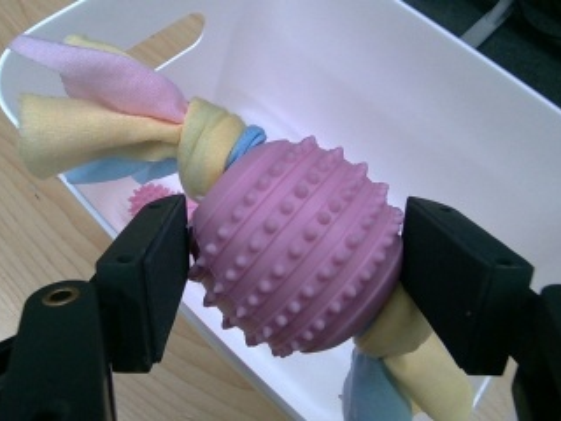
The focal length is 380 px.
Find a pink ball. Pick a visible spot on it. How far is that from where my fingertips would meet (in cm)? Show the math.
Where the fingertips would meet: pixel (293, 239), depth ~ 11.2 cm
Pink ball: pixel (297, 223), depth ~ 8.6 cm
Ahead = object depth - fingertip depth = 8.6 - 11.2 = -2.6 cm
Right of the fingertips ~ -0.1 cm
Down from the fingertips ~ -0.5 cm
Straight-line distance = sqrt(ahead**2 + right**2 + down**2) = sqrt((-2.6)**2 + (-0.1)**2 + (-0.5)**2) = 2.6 cm
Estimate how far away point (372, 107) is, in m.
0.256
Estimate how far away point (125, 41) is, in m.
0.204
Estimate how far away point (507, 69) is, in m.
1.316
